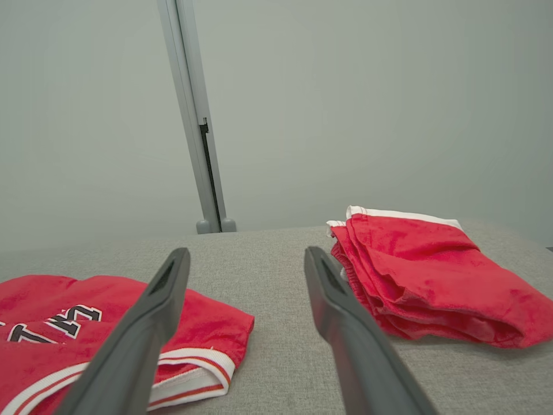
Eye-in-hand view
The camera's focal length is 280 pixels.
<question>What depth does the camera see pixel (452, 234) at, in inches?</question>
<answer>Around 12.4 inches.</answer>
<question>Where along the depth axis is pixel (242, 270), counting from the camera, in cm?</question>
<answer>Estimated at 33.5 centimetres.</answer>
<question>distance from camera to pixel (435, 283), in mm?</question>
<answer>Pixel (435, 283) sits about 235 millimetres away.</answer>
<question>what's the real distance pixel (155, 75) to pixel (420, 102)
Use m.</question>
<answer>roughly 0.593 metres</answer>
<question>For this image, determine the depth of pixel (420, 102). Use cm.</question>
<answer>Looks like 65.8 centimetres.</answer>
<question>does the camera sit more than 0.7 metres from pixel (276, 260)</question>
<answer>No</answer>
